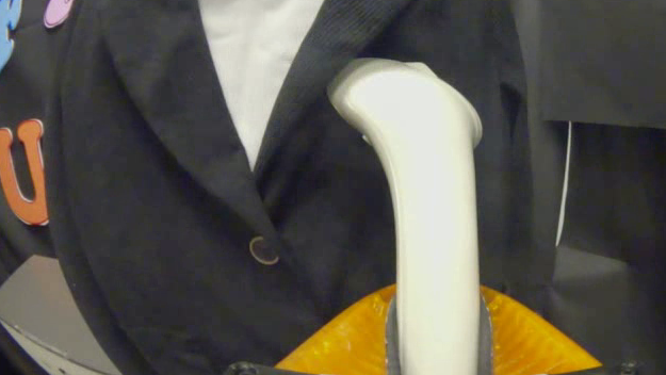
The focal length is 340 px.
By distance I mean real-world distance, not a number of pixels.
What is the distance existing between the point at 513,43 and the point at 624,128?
1.610 feet

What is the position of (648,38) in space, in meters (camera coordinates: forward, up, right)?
(0.322, 0.273, 0.489)

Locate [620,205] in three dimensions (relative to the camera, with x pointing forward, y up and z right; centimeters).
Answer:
(52.0, -6.2, 57.3)

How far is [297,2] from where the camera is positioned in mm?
207

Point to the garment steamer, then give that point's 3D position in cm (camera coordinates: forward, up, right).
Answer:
(425, 242), at (11.3, -2.2, 3.1)

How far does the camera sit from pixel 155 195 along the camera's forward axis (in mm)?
211

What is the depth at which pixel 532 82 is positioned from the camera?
65.3 centimetres

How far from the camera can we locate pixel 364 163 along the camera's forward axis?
8.83 inches

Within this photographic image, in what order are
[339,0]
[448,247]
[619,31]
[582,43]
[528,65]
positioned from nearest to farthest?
1. [448,247]
2. [339,0]
3. [619,31]
4. [582,43]
5. [528,65]

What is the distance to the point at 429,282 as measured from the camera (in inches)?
4.22

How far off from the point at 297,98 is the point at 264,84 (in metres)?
0.032

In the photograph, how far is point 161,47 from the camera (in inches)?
7.57

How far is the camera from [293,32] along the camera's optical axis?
0.695 ft

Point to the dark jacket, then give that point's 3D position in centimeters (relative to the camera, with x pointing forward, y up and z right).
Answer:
(178, 189), at (21.0, -0.4, -10.4)

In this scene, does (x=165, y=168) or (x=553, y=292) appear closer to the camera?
(x=165, y=168)

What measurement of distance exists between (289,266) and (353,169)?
8.6cm

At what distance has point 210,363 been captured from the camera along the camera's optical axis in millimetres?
227

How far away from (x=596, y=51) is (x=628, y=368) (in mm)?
669

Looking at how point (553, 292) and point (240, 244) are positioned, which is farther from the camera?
point (553, 292)

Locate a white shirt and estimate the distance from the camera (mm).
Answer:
(261, 39), 213 mm
